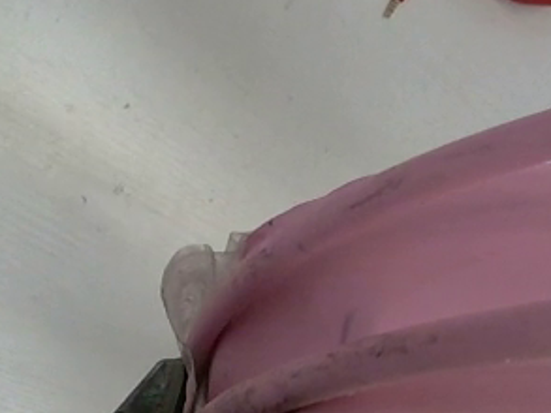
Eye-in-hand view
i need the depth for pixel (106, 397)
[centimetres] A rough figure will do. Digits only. 41
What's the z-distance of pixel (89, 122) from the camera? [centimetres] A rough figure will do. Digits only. 39
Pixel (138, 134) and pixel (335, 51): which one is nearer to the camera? pixel (138, 134)
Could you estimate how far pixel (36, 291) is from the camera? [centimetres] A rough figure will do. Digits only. 38
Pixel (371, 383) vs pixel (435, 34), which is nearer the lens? pixel (371, 383)
